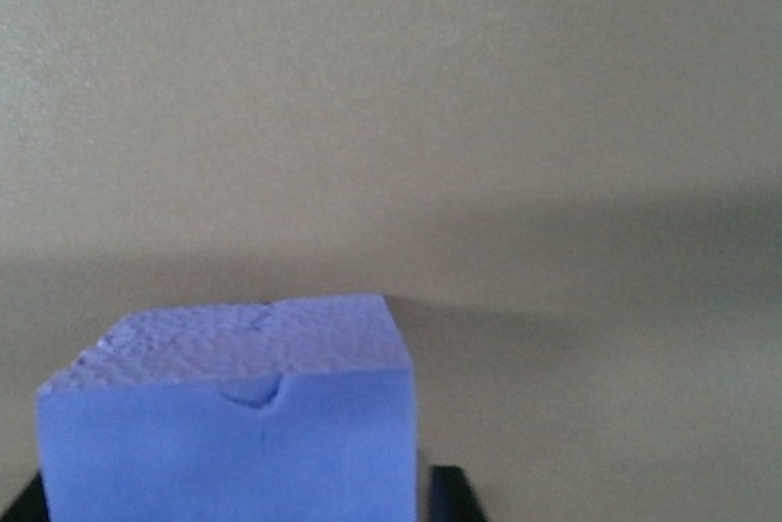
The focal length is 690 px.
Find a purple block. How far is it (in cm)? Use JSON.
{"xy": [227, 444], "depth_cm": 10.5}
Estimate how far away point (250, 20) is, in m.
0.150
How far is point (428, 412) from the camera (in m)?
0.162
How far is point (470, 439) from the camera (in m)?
0.162
